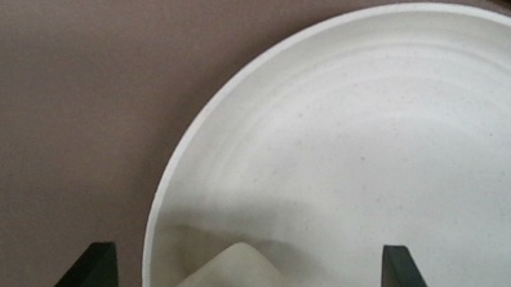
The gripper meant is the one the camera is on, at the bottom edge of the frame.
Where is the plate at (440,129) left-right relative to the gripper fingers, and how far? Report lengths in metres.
That's 0.075m to the right.
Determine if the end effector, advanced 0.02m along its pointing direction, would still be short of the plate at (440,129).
yes
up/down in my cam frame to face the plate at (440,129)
Up in the wrist-cam view.
